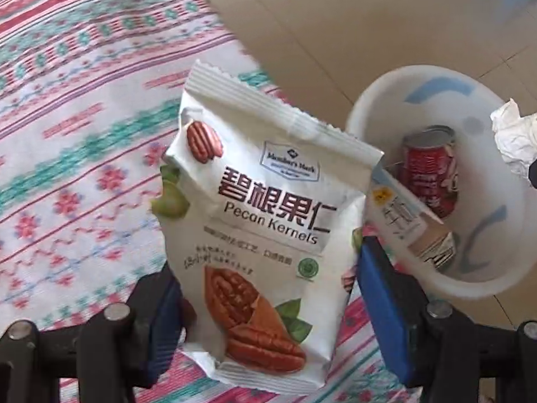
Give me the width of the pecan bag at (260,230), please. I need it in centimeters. Around 6.8 cm.
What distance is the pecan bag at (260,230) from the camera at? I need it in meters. Around 0.109 m.
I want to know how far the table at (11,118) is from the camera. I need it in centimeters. Around 16.9 cm.
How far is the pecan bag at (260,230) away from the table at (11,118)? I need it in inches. Around 7.1 in.
